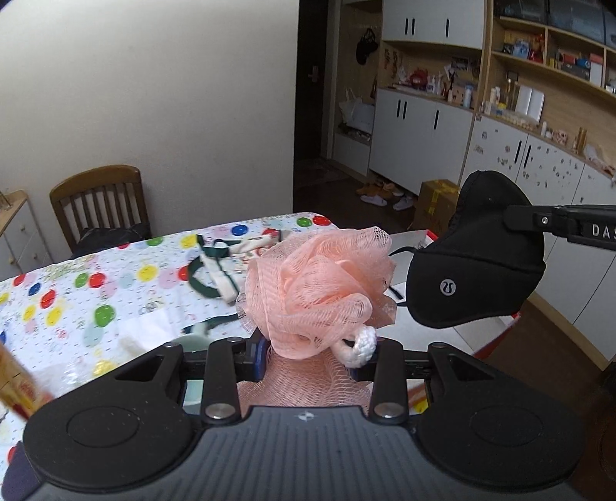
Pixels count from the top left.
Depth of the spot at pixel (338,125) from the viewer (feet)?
9.1 ft.
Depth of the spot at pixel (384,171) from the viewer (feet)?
7.7 ft.
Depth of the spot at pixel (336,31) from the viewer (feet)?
7.1 ft.
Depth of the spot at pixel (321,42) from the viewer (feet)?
7.6 ft.
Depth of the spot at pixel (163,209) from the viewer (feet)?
3.7 ft.
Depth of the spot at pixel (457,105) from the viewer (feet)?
5.1 ft.
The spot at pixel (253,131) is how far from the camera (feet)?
3.7 ft.
